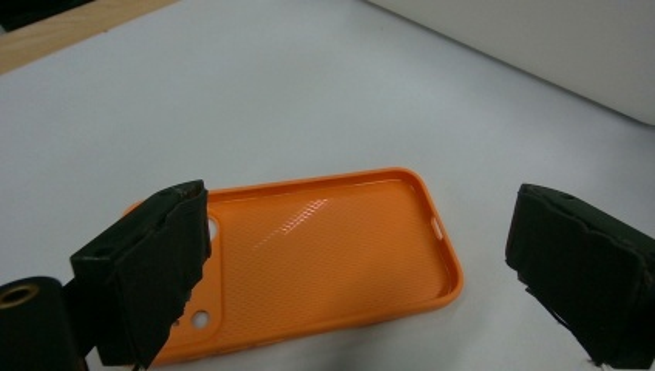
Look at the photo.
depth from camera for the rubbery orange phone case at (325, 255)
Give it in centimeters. The depth is 16.2 centimeters.
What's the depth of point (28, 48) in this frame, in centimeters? That's 27.7 centimeters.
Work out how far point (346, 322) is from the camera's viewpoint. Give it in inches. The camera is 5.7 inches from point (346, 322).
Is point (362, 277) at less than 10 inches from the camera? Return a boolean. true
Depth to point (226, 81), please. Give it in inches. That's 9.2 inches.
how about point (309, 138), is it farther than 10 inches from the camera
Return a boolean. false
